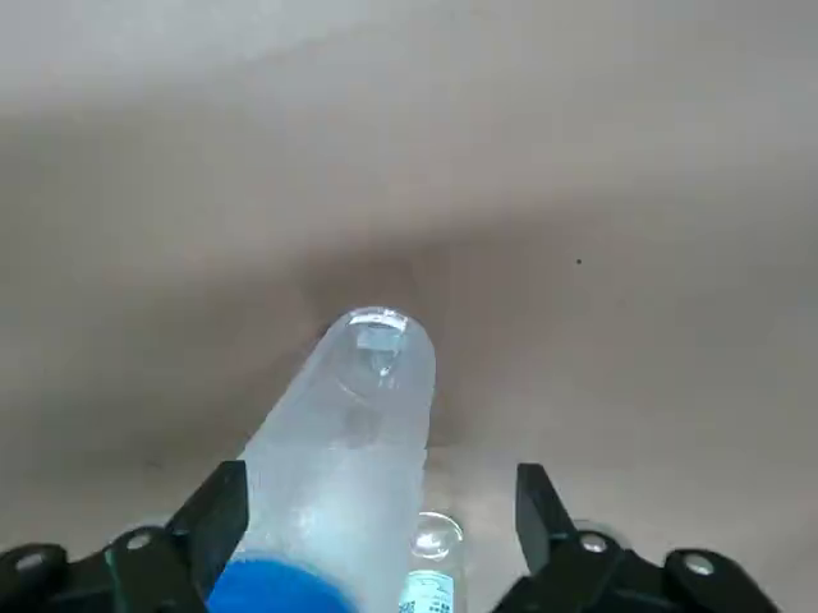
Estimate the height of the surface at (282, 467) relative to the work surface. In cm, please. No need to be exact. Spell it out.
twenty centimetres
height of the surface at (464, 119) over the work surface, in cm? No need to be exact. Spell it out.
zero centimetres
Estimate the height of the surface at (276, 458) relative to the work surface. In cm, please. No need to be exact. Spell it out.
nineteen centimetres
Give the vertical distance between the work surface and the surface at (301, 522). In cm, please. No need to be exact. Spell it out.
twenty-two centimetres
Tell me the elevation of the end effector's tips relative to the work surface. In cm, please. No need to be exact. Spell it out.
twenty-two centimetres
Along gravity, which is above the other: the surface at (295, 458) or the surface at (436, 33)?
the surface at (295, 458)
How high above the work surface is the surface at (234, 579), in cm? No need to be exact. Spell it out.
twenty-four centimetres
